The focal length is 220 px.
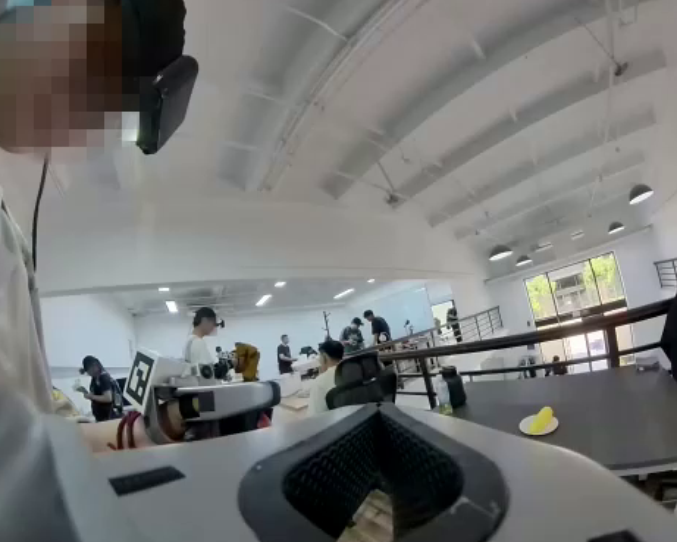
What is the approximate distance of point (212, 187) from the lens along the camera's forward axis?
2.687m

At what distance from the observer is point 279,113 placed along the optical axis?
6.677 ft

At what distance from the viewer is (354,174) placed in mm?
3047

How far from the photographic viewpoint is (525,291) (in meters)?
5.273

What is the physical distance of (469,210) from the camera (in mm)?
4376

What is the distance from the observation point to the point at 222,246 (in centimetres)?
268.6

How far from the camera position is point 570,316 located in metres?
4.309

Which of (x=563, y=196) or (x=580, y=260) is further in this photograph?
(x=580, y=260)

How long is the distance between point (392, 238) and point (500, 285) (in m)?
4.344

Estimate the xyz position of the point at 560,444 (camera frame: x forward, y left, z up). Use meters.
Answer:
(0.362, -0.685, -0.541)

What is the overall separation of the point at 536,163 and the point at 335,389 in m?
4.788

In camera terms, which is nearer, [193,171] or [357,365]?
[357,365]

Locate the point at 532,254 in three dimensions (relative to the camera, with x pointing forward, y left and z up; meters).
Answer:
(4.961, -5.445, 0.633)

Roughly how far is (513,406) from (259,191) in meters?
3.314

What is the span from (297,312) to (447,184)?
4951mm

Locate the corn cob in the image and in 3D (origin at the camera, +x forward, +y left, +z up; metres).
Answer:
(541, 419), at (0.522, -0.760, -0.559)

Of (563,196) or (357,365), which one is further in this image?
(563,196)

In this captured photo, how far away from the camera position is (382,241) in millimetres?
4041
